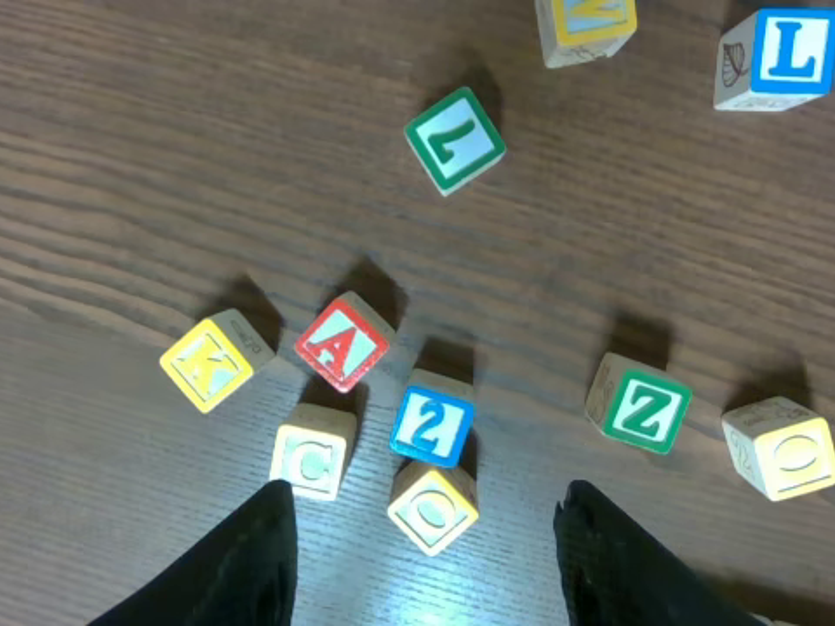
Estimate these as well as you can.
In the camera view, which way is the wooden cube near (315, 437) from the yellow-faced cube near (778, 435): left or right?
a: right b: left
b
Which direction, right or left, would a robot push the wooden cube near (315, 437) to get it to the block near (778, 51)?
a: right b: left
a
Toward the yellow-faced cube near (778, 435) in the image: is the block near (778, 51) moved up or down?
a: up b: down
b
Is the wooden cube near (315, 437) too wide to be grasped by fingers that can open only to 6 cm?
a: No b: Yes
a
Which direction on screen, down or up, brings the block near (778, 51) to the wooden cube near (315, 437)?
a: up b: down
b
